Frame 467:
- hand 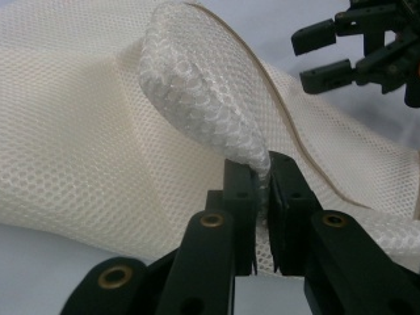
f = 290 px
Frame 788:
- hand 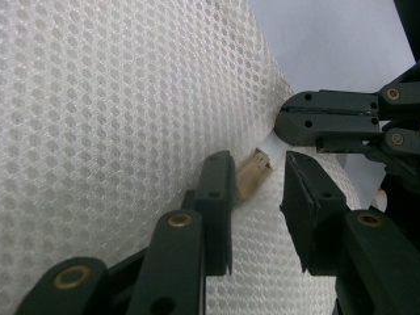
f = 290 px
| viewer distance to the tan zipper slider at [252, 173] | 11.6 cm |
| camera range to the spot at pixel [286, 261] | 11.9 cm |
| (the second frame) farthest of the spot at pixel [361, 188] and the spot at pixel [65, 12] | the spot at pixel [361, 188] |
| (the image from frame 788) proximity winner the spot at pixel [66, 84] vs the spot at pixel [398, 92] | the spot at pixel [66, 84] |
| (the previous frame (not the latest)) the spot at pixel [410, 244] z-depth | 11.3 cm |
